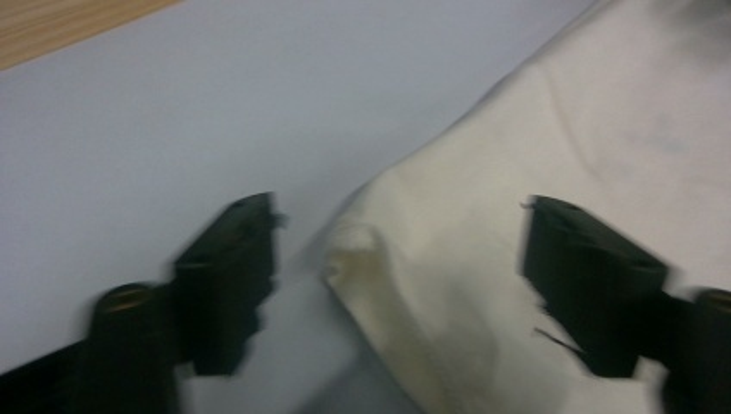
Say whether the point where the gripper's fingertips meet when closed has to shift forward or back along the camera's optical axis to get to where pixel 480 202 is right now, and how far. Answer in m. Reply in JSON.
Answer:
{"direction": "forward", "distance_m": 0.027}

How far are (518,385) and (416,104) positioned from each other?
114 millimetres

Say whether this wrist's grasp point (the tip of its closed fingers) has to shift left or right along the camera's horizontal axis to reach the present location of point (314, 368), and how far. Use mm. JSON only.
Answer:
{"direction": "left", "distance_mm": 25}

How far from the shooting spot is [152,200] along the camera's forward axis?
0.438 feet

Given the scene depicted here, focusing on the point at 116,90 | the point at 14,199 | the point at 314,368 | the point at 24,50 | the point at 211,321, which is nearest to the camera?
the point at 211,321

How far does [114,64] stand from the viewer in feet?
0.542

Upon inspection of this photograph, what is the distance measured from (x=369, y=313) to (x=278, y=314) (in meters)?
0.029

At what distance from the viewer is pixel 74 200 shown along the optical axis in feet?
0.432

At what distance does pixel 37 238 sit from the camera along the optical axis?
12.4cm

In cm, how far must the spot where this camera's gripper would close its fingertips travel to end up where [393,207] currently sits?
2.4

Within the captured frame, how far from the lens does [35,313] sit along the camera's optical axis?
0.112 m

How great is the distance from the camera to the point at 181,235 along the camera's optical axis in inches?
5.03

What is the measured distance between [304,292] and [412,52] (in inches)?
4.95

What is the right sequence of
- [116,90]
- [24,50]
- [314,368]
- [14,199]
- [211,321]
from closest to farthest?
[211,321], [314,368], [14,199], [116,90], [24,50]

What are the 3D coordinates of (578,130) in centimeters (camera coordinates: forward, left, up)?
(16.2, -9.3, 3.4)

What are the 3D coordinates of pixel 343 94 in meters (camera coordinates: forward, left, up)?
(0.164, 0.010, 0.050)

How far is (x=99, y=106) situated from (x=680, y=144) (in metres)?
0.247

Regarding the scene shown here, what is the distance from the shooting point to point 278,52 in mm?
175

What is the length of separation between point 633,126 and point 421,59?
0.100m

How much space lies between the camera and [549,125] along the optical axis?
0.162 meters

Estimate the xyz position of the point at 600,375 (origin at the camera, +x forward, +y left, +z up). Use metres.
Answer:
(0.069, -0.044, -0.031)

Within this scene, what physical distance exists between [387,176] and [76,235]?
10.9cm

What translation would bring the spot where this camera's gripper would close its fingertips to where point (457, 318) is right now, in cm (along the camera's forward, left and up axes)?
(0.6, -2.0, -2.8)

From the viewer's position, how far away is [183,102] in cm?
15.7

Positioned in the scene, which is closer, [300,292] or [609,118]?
[300,292]

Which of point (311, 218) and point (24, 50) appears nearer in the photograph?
point (311, 218)

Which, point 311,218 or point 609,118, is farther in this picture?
point 609,118
